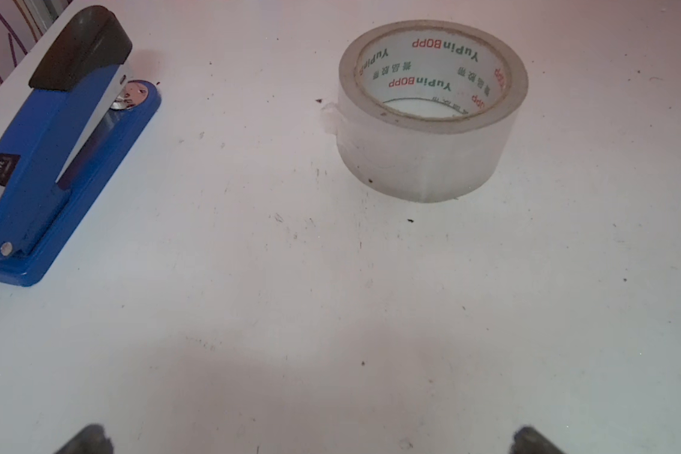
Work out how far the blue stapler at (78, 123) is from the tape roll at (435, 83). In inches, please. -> About 8.3 inches
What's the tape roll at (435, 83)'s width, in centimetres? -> About 8.7 centimetres
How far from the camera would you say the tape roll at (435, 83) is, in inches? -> About 10.0 inches
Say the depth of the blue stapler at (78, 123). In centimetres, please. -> About 22.0 centimetres
